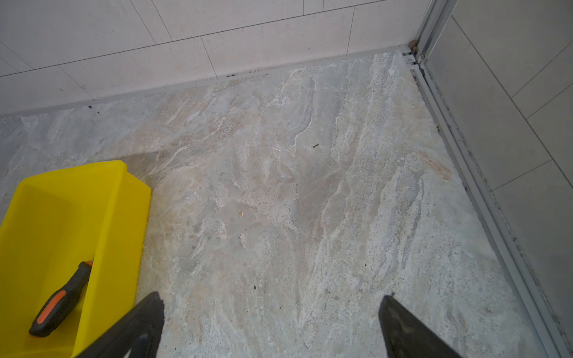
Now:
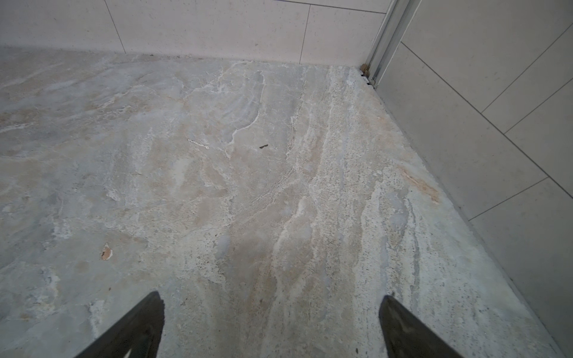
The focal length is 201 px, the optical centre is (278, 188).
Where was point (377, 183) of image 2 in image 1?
[398, 167]
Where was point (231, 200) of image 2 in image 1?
[296, 185]
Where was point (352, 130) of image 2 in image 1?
[385, 123]
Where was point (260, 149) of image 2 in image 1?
[313, 148]
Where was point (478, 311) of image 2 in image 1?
[454, 253]
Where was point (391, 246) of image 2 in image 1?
[399, 212]
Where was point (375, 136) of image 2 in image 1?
[405, 126]
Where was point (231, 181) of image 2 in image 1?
[296, 172]
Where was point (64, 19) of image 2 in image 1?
[184, 67]
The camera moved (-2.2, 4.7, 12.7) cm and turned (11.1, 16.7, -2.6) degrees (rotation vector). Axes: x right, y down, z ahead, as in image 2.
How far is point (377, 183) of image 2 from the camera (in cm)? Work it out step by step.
Same point in image 1: (398, 167)
Lens distortion: small
With the camera's turn undone = (398, 167) rotated by (-11.1, -16.7, 2.6) degrees = (328, 210)
Parallax in x = 328 − 377 = -49 px
Pixels from centre = 328 − 278 = 50 px
Depth = (focal length × move right − pixels from centre × move ahead) / parallax = (201 × (-2.2) − 50 × 12.7) / (-49) = (-442.2 − 635) / (-49) = -1077.2 / (-49) = 22.0 cm
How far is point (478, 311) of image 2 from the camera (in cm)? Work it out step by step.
Same point in image 1: (454, 253)
Lens distortion: small, but non-square pixels can throw off triangulation
Depth by eye ≈ 16.1 cm
